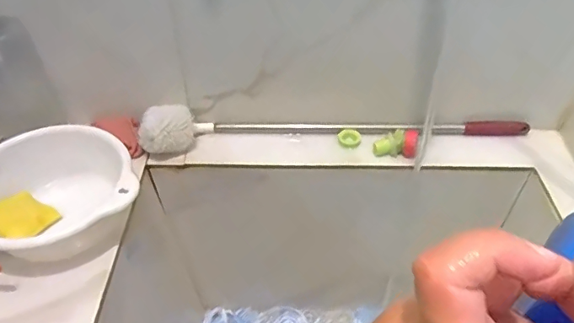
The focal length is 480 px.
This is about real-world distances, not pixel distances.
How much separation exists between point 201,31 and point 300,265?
0.660m

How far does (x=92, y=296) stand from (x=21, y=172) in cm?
24.3

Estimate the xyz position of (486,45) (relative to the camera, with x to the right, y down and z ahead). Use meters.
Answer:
(0.298, -0.173, 0.718)

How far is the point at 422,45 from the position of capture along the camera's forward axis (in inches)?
28.10

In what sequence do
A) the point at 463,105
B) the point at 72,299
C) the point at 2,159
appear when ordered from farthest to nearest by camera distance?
the point at 463,105 > the point at 2,159 > the point at 72,299

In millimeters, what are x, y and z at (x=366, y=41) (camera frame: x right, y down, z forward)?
(117, -176, 710)

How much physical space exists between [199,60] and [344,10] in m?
0.297

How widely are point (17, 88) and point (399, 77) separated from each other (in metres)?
0.592

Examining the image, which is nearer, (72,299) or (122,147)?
(72,299)

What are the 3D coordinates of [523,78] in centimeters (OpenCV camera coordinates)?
(36.3, -12.7, 73.8)

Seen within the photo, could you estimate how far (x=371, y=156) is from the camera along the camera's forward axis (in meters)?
0.756

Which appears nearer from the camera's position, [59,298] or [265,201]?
[59,298]

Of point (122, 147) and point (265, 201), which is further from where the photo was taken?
point (265, 201)

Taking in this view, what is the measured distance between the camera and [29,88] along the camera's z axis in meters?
0.757

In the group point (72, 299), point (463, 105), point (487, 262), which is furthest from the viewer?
point (463, 105)

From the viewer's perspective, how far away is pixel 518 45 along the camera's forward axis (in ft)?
2.349

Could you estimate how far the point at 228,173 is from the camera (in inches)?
30.39

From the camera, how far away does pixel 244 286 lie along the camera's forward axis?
121.3 cm

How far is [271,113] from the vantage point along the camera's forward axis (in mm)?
795

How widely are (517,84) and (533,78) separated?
2.4 centimetres

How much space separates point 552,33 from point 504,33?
0.067m

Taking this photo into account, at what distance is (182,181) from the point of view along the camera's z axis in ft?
2.600

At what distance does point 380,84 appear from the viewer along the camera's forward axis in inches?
29.61
